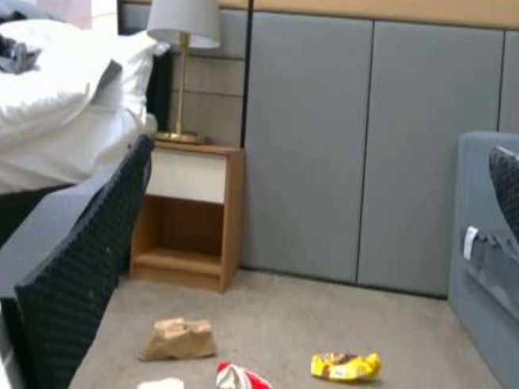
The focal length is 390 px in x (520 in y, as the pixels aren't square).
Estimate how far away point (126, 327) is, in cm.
120.7
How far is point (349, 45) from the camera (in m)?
1.78
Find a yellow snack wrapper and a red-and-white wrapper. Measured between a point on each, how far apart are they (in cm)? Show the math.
Yellow snack wrapper: pixel (330, 366), depth ≈ 108.4 cm
Red-and-white wrapper: pixel (237, 384), depth ≈ 95.3 cm
Difference across the image ≈ 24.2 cm
Depth difference = 108.4 − 95.3 = 13.1 cm
Straight-line distance = √(difference across the image² + depth difference²) = √(24.2² + 13.1²) = 27.5 cm
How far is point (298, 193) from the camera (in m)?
1.83
